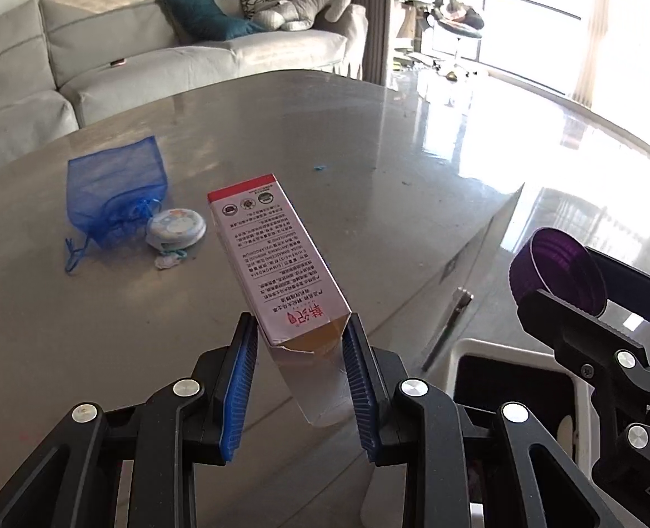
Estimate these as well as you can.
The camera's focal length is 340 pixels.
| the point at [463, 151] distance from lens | 18 inches |
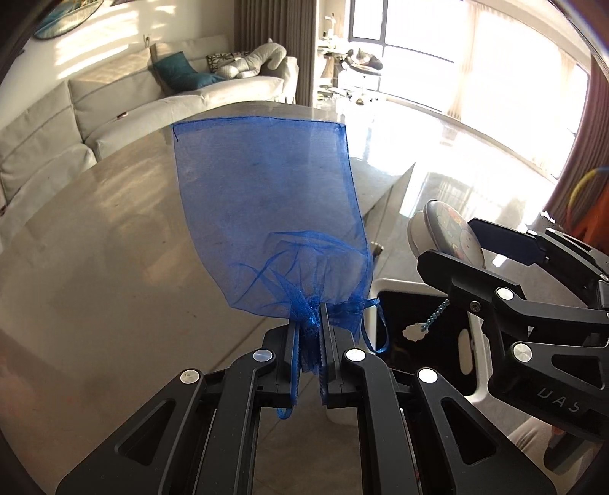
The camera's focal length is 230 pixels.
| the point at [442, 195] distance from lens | 43 inches |
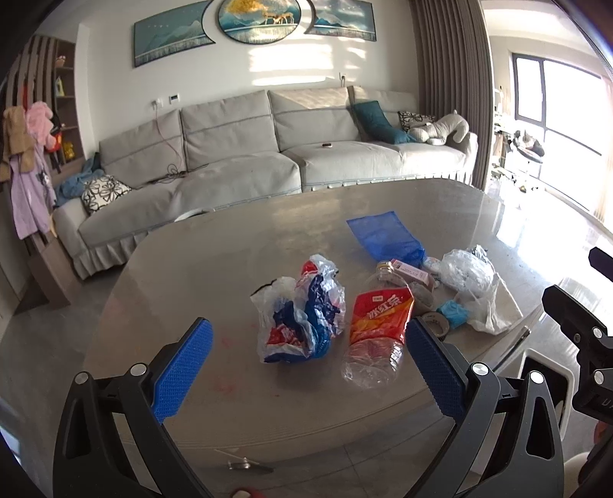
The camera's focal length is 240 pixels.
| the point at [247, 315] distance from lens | 14 inches |
